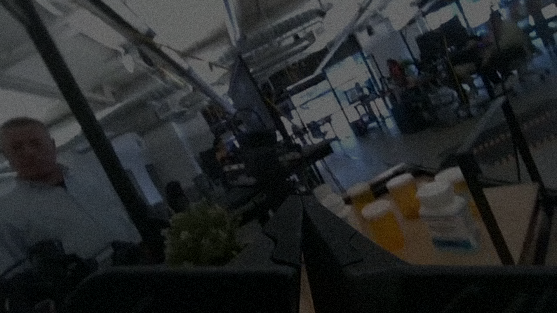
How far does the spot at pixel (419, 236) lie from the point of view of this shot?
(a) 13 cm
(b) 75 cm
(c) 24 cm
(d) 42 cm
(d) 42 cm
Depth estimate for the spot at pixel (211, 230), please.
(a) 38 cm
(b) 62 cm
(b) 62 cm
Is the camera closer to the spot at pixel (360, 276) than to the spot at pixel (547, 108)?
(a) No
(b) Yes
(b) Yes
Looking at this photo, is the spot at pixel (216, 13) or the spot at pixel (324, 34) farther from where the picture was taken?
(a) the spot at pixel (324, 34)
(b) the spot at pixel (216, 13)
(a) the spot at pixel (324, 34)
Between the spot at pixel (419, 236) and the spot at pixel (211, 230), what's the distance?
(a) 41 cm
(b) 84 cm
(a) 41 cm
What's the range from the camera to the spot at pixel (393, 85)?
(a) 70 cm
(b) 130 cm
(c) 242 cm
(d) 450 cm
(d) 450 cm
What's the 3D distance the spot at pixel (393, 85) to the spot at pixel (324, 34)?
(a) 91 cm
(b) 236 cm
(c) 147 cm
(c) 147 cm
